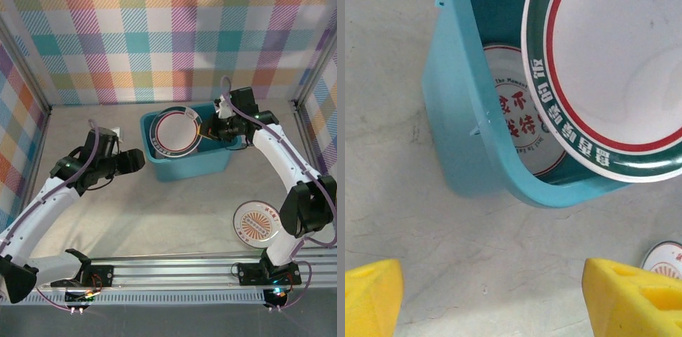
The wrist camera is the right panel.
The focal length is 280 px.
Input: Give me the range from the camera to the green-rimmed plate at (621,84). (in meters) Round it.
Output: Roughly 0.21m.
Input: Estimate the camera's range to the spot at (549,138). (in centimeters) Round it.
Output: Estimated at 37cm.
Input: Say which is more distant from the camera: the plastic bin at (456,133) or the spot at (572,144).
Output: The plastic bin at (456,133) is deeper.
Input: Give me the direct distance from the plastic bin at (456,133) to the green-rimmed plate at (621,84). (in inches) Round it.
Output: It comes to 6in.
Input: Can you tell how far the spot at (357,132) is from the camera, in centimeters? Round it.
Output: Its depth is about 29cm.
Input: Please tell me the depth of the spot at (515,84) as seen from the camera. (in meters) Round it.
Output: I'd say 0.36m.
